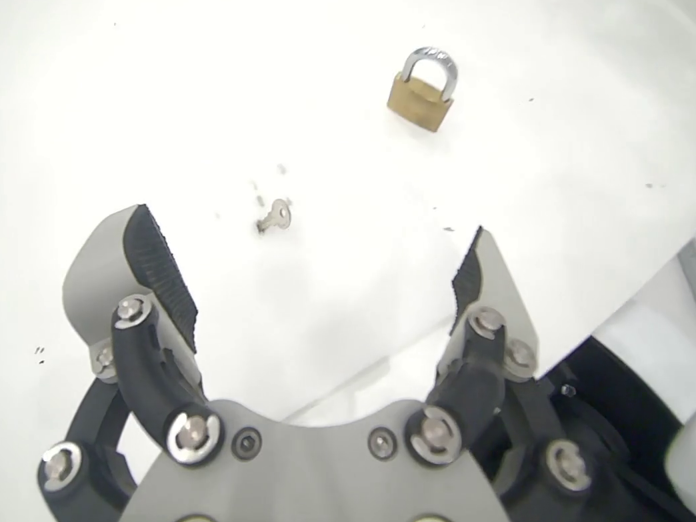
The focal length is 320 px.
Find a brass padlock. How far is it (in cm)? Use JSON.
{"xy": [415, 99], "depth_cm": 22.9}
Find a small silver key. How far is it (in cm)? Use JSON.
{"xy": [279, 217], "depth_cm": 22.1}
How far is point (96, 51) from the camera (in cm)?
27.5
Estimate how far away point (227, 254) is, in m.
0.216
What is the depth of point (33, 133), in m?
0.248
